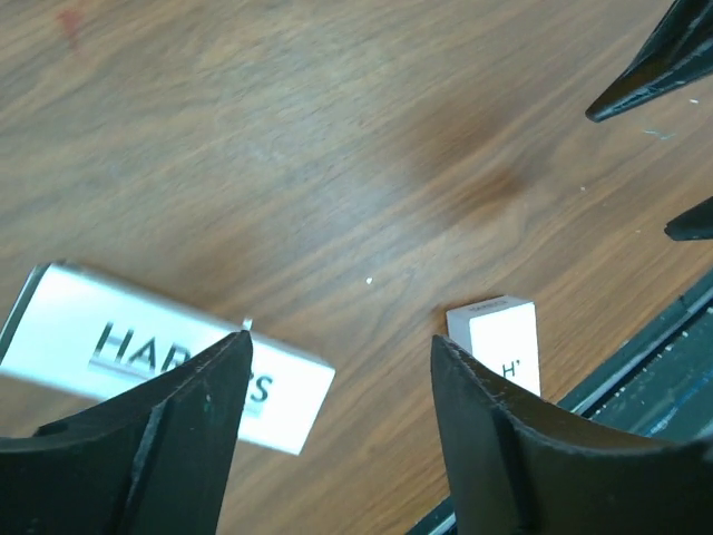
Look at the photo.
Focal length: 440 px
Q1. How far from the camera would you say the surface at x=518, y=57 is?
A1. 325 mm.

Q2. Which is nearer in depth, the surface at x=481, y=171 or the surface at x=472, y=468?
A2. The surface at x=472, y=468.

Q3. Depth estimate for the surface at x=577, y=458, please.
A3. 50 mm.

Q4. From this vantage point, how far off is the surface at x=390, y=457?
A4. 333 mm.

